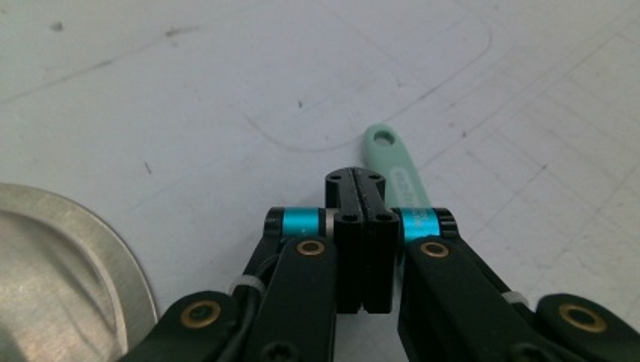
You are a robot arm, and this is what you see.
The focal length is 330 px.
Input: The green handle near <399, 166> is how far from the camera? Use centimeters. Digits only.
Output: 11.4
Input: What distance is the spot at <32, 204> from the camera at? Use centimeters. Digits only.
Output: 10.8
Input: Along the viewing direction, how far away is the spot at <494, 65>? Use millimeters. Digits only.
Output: 163
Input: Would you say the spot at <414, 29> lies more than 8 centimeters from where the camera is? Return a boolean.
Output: true
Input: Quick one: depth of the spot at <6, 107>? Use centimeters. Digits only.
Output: 13.2
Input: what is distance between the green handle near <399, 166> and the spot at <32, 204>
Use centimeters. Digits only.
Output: 12.4
